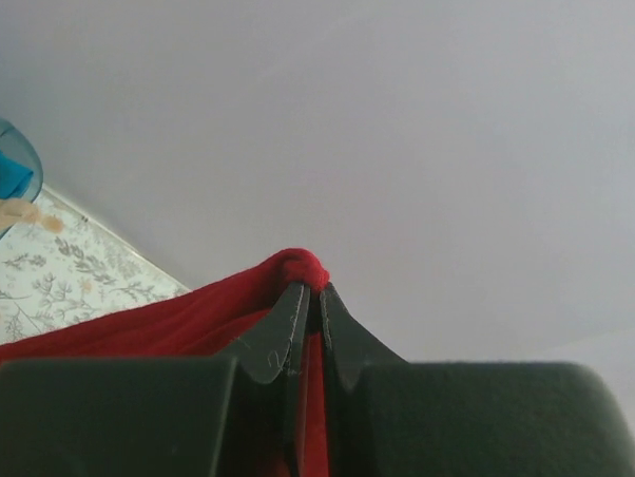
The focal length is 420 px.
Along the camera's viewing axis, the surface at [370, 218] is 64.6cm out.
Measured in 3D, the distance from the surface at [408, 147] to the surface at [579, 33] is 21.7cm.
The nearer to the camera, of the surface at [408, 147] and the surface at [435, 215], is the surface at [408, 147].
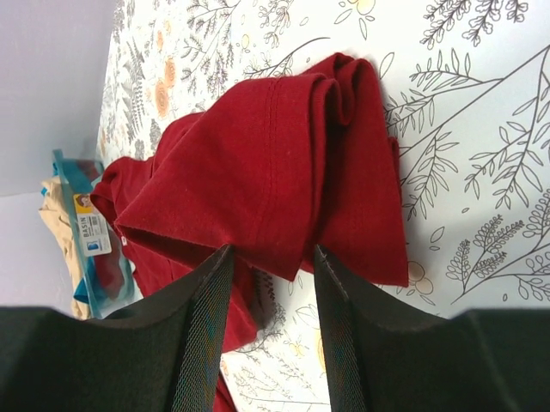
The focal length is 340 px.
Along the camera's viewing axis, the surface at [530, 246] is 11.4cm out.
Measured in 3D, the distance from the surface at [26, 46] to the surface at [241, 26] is 42.7cm.
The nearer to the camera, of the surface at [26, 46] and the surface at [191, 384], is the surface at [191, 384].
